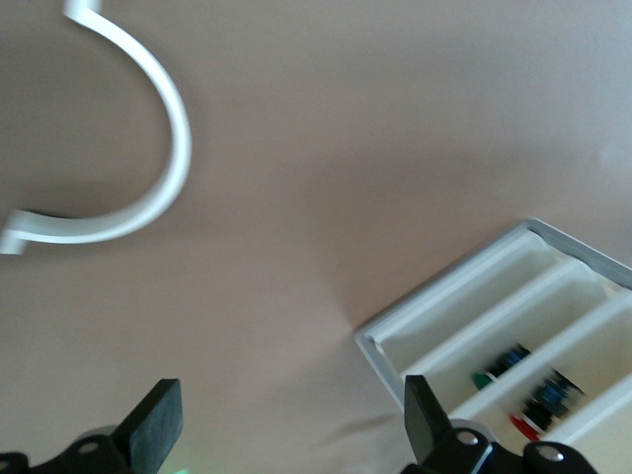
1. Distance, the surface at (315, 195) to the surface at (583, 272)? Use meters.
0.319 meters
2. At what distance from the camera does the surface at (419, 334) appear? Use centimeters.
50.3 centimeters
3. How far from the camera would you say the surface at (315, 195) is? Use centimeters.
36.6 centimeters
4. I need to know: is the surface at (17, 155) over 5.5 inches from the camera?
Yes
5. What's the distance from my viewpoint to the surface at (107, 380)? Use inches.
15.3 inches
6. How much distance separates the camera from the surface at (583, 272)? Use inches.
16.9 inches
